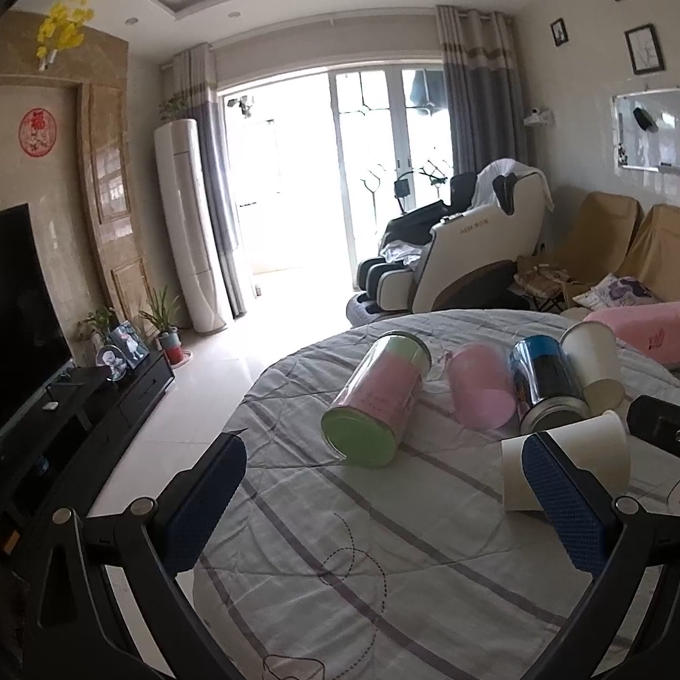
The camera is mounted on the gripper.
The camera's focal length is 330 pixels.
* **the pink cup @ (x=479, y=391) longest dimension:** 8.5 centimetres.
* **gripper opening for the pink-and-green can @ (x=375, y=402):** 6.1 centimetres.
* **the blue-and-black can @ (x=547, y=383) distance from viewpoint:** 25.9 centimetres.
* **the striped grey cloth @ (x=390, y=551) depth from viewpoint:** 19.5 centimetres.
